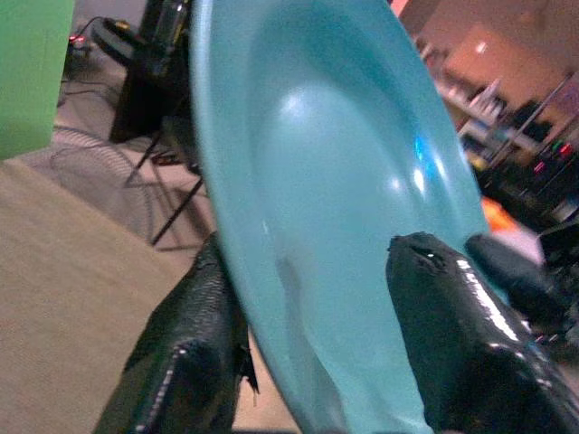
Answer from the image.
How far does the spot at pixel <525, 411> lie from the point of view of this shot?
About 5.9 centimetres
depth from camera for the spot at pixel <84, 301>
About 25.7 centimetres
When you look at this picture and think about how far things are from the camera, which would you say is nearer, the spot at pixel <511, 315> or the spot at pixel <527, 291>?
The spot at pixel <511, 315>
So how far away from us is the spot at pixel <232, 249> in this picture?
About 7.1 centimetres
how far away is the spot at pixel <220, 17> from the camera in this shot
About 8.7 centimetres
